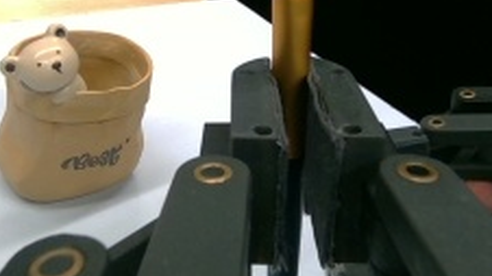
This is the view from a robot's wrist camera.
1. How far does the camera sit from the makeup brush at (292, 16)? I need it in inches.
The camera is 4 in from the makeup brush at (292, 16).
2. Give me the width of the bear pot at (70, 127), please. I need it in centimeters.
It measures about 7 cm.
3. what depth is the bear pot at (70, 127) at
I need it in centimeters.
24 cm, roughly.
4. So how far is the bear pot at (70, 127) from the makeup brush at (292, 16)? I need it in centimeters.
Roughly 18 cm.
